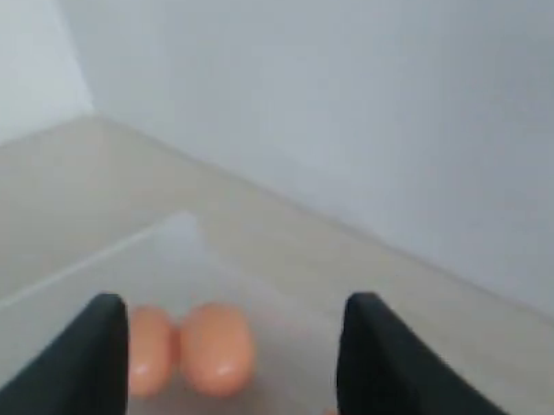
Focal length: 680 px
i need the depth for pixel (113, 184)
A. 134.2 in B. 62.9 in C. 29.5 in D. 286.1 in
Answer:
C.
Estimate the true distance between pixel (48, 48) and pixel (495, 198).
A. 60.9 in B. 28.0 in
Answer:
B.
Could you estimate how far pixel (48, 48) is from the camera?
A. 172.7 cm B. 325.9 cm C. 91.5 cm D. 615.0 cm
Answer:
C.
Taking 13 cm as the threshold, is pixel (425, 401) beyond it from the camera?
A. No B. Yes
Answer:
A.
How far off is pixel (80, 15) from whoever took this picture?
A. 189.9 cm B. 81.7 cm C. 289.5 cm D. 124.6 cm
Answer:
B.
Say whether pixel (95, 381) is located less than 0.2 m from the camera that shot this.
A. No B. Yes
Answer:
B.
